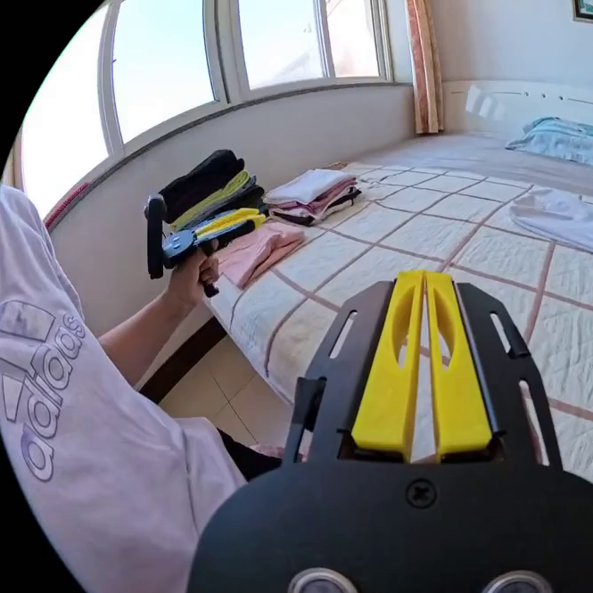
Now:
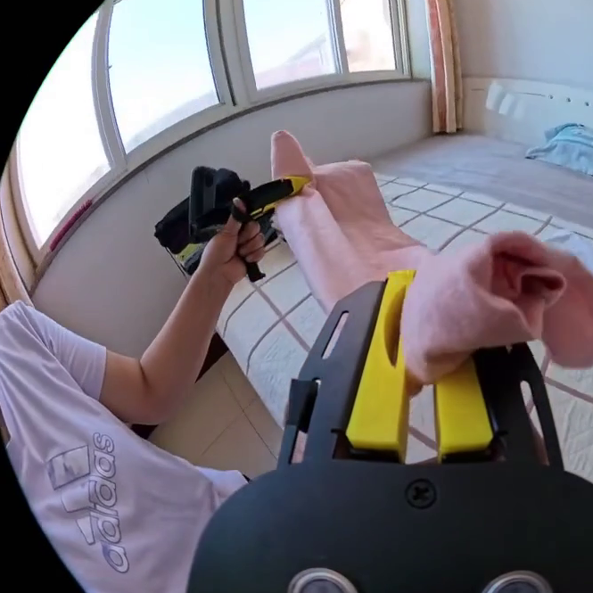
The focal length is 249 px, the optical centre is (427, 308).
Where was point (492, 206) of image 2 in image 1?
[476, 179]
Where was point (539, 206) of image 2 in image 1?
[521, 178]
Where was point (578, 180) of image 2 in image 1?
[556, 163]
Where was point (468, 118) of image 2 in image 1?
[449, 120]
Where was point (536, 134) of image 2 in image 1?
[514, 129]
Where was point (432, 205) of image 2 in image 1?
[418, 181]
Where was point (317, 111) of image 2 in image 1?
[307, 109]
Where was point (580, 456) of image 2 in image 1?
out of view
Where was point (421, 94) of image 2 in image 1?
[403, 97]
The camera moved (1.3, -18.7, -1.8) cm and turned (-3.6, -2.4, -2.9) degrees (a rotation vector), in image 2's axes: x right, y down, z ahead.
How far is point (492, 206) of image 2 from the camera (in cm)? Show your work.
Same point in image 1: (476, 179)
Lens distortion: too large to triangulate
Depth ≈ 97.6 cm
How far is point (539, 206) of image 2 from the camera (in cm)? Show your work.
Same point in image 1: (521, 178)
Lens distortion: too large to triangulate
Depth ≈ 97.9 cm
